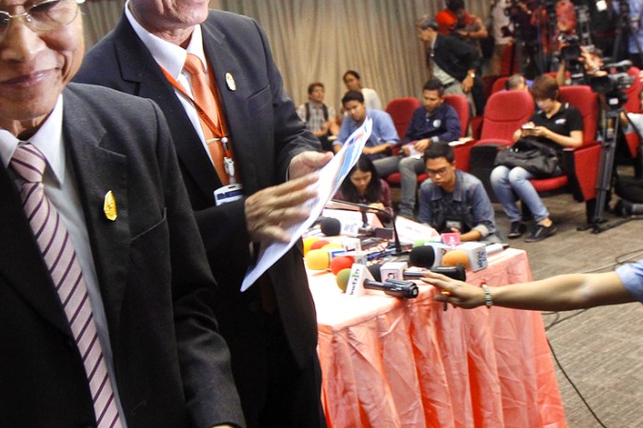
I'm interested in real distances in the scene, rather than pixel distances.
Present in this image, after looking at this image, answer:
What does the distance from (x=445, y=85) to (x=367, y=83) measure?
185 centimetres

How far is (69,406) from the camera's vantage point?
0.87 m

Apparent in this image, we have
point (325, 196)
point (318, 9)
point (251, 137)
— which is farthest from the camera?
point (318, 9)

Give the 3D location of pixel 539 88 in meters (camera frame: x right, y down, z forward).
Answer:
(1.80, -1.03, 6.19)

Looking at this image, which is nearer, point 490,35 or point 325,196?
point 325,196

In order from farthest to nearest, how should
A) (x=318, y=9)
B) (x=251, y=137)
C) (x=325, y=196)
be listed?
(x=318, y=9) → (x=251, y=137) → (x=325, y=196)

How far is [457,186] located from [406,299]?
8.40ft

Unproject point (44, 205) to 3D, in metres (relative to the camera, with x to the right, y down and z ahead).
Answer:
(-0.31, -0.01, 0.88)

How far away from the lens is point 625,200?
6.19m

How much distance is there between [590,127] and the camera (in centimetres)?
616

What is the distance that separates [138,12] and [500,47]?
1001 cm

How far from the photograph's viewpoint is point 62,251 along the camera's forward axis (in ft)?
2.88

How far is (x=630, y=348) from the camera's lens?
12.3 ft

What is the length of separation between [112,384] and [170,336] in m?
0.09

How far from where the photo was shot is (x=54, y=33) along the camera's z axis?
2.75ft

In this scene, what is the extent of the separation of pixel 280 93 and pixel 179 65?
258mm

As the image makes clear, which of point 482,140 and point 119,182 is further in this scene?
point 482,140

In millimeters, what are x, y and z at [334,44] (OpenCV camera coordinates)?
(186, -2346, 10447)

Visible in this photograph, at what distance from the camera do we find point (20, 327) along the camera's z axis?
83 cm

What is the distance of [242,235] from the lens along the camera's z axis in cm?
125

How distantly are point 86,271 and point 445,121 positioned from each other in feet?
21.6

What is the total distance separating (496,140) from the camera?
6.92 metres

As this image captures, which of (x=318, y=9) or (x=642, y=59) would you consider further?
(x=318, y=9)
